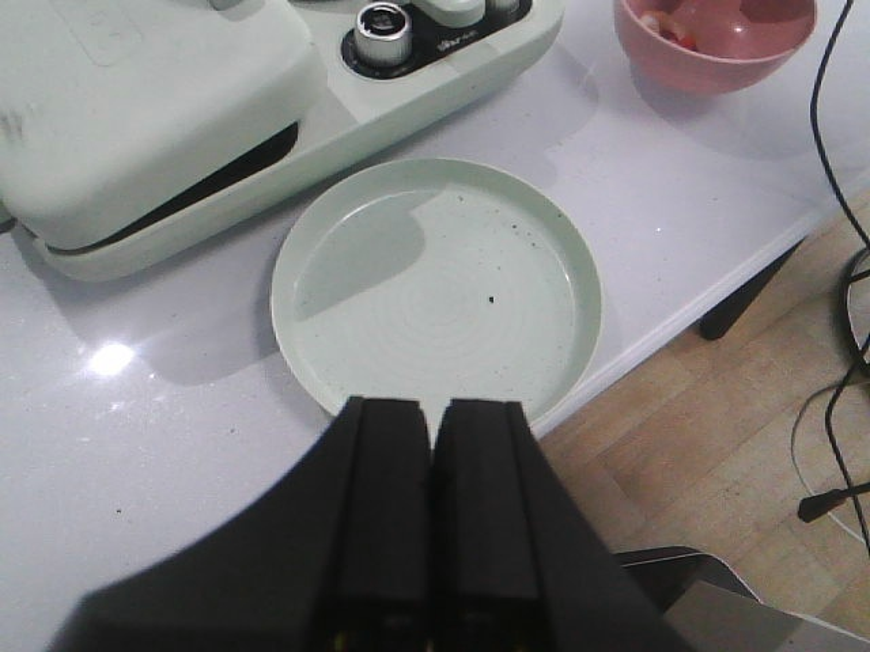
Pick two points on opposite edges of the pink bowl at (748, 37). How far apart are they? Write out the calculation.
Physical size ≈ 11.1 cm
Opposite edges: (623, 47), (798, 47)
Size in the image = 798 - 623 = 175 px
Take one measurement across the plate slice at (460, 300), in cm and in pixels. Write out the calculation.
Physical size ≈ 18.4 cm
Opposite edges: (276, 261), (598, 330)
Size in the image = √((598 - 276)² + (330 - 261)²) = 329 px
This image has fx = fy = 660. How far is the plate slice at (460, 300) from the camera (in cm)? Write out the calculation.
Distance from the camera = focal length × physical size / size in the image = 660 × 18.4 / 329 = 36.9 cm
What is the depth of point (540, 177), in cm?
43.8
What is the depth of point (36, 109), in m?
0.309
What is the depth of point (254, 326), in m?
0.377
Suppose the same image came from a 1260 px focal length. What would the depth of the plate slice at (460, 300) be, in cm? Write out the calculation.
Distance from the camera = focal length × physical size / size in the image = 1260 × 18.4 / 329 = 70.5 cm
